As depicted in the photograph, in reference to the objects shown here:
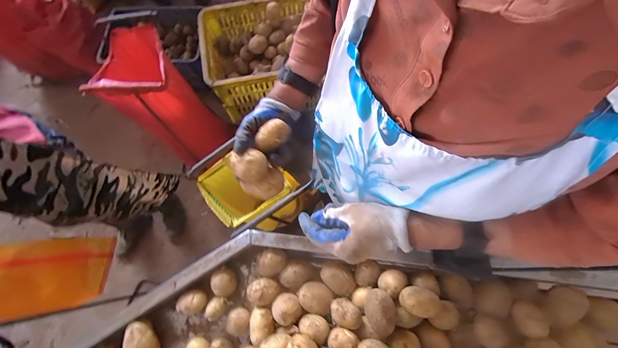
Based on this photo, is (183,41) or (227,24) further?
(183,41)

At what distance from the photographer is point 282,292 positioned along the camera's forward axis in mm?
494

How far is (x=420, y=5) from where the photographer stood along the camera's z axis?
171 mm

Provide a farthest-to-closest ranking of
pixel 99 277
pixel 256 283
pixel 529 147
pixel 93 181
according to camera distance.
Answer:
1. pixel 99 277
2. pixel 93 181
3. pixel 256 283
4. pixel 529 147

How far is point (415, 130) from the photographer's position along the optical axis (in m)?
0.224

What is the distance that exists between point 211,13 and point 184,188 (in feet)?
2.784

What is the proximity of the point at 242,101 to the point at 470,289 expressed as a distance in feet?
3.019

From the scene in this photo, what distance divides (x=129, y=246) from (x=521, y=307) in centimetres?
163.2

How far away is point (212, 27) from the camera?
3.364 feet

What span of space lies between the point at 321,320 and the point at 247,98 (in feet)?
2.697

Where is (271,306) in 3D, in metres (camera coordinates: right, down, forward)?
(-0.070, 0.245, 0.483)

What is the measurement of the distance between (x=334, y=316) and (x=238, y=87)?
0.793 meters

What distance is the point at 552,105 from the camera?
160 mm

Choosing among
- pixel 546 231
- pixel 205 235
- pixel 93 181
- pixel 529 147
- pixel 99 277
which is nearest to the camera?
pixel 529 147

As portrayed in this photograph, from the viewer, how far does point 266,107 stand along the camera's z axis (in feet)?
1.552

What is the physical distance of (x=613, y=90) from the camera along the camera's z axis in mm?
144

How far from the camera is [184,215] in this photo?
139.3 cm

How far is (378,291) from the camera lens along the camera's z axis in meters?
0.428

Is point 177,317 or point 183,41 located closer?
point 177,317

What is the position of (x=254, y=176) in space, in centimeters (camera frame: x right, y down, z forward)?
(-9.2, 0.5, 43.7)

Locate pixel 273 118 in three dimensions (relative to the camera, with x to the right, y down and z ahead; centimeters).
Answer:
(-6.3, -9.6, 45.6)

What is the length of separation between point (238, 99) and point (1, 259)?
853 millimetres

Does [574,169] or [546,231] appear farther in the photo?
[546,231]
